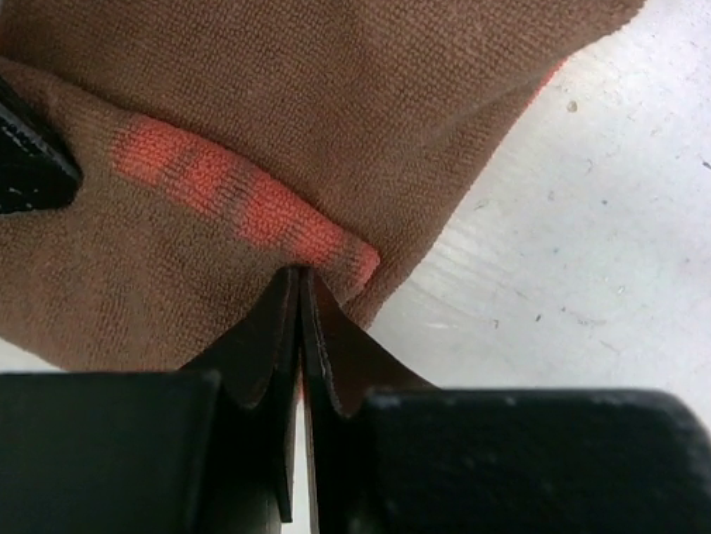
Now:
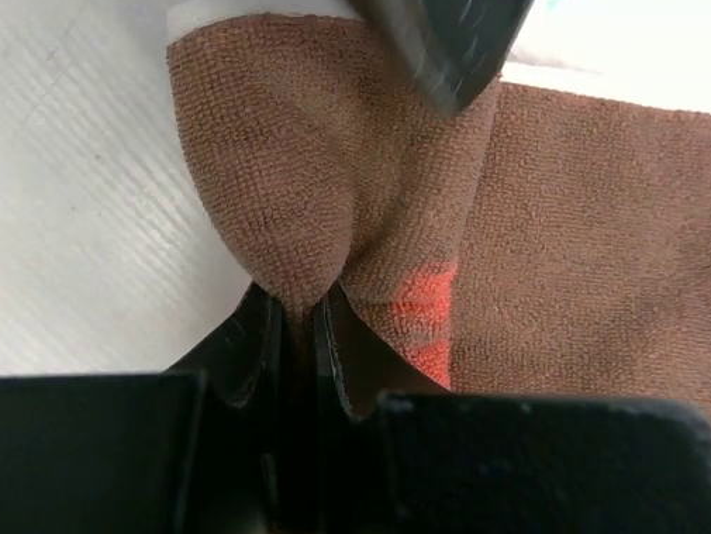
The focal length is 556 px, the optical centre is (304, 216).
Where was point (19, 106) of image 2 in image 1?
out of view
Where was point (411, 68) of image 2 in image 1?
moved
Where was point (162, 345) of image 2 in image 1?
hidden
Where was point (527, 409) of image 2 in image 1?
on the gripper
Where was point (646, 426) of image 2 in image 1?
on the gripper
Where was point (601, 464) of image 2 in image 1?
on the gripper
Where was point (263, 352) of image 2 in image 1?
on the gripper
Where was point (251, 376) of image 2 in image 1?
on the gripper
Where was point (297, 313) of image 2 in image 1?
on the gripper
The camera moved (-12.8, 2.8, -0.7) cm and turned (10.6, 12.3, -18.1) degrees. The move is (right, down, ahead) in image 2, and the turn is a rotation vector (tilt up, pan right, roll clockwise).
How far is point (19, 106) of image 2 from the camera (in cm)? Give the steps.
Same point in image 1: out of view, so can't triangulate
Depth ≈ 15.1 cm
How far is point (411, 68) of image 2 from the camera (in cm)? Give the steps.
Same point in image 1: it moved, so can't triangulate
Depth ≈ 8.5 cm
